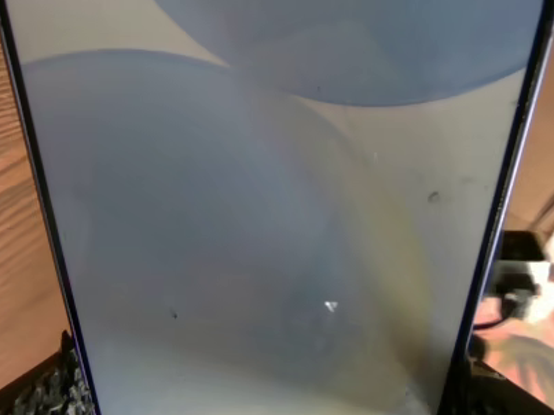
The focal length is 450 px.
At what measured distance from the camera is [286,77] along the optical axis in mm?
65

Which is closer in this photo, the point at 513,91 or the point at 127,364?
the point at 513,91

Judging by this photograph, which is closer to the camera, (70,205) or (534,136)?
(70,205)

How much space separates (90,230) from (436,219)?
58mm

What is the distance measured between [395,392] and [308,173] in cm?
5.0

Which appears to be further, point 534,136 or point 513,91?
point 534,136

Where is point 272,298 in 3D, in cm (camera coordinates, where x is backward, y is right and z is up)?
(-8.1, -0.1, -1.7)

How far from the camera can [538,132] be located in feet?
2.571

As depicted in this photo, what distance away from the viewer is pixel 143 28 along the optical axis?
0.063 metres

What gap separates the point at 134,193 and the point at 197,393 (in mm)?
44

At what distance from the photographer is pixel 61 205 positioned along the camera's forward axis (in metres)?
0.074

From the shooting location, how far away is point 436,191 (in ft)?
0.236

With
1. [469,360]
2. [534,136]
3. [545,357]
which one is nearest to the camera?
[469,360]

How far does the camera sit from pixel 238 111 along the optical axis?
2.65 inches

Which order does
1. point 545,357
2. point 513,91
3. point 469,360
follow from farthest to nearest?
point 545,357
point 469,360
point 513,91

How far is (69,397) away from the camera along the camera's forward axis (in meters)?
0.082

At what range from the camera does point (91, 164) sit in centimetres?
7.1

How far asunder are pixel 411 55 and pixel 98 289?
0.213ft

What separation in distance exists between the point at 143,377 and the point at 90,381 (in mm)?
11

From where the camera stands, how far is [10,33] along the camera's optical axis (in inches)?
2.53

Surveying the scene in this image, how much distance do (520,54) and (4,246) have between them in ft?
0.722

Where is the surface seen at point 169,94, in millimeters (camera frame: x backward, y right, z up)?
(-67, -16, 17)

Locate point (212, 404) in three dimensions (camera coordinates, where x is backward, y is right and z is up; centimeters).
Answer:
(-9.2, -1.3, -4.1)
